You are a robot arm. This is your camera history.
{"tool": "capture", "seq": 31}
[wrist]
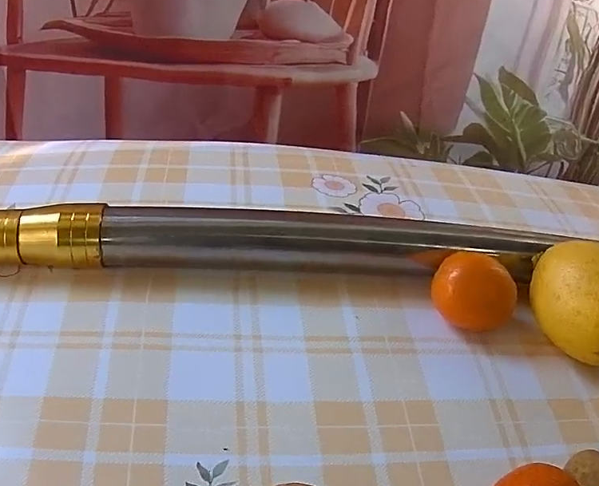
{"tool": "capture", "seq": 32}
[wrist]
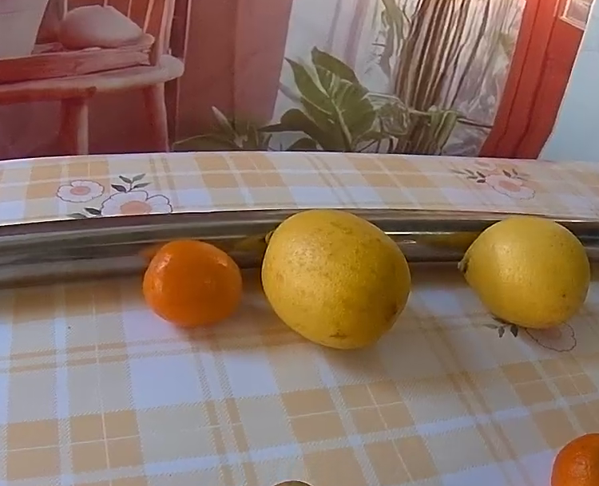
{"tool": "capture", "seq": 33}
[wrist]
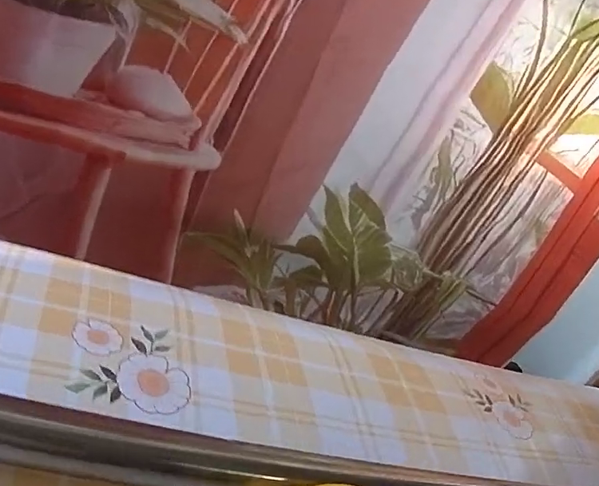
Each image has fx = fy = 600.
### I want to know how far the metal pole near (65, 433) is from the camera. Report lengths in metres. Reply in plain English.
I'd estimate 0.209 m.

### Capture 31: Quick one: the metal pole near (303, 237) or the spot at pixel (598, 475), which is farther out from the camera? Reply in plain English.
The metal pole near (303, 237) is further away.

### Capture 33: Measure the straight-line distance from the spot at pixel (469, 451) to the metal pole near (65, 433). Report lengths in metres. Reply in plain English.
Somewhere around 0.254 m.

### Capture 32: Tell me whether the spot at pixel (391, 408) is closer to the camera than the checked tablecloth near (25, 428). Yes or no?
No

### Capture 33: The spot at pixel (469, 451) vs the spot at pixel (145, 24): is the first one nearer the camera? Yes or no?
Yes

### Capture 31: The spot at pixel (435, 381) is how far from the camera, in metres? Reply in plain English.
Estimated at 0.240 m.

